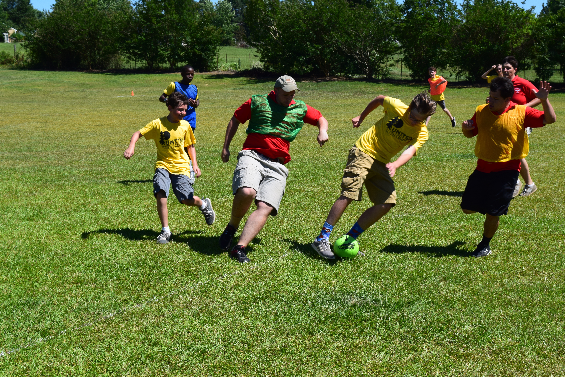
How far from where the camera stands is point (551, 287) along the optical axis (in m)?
4.53

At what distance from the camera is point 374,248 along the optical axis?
5.57 meters

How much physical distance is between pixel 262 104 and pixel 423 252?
2426 millimetres

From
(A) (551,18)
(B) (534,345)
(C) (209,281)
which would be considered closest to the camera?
(B) (534,345)

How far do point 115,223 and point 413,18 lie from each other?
38.5 metres

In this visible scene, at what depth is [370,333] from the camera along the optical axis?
366cm

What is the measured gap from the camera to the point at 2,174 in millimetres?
9680

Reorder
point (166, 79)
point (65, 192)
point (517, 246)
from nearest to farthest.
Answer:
point (517, 246) → point (65, 192) → point (166, 79)

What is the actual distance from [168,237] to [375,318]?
9.20ft

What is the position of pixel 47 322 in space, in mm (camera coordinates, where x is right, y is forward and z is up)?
(-1795, 3701, -1020)

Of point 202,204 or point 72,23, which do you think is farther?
point 72,23

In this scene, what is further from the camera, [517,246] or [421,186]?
[421,186]

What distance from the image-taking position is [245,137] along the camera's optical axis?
15938 millimetres

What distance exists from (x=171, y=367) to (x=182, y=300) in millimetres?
955

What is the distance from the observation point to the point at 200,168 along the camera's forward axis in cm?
1063

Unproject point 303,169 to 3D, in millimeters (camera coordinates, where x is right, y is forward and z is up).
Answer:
(453, 10367, 405)

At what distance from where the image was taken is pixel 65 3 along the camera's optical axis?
56719mm

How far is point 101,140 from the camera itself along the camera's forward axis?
1494 cm

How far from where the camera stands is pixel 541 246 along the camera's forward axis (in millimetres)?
5668

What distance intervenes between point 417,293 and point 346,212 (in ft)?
9.65

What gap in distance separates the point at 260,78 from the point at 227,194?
39453 millimetres

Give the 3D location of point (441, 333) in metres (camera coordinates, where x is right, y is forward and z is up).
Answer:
(1.20, 3.66, -1.09)
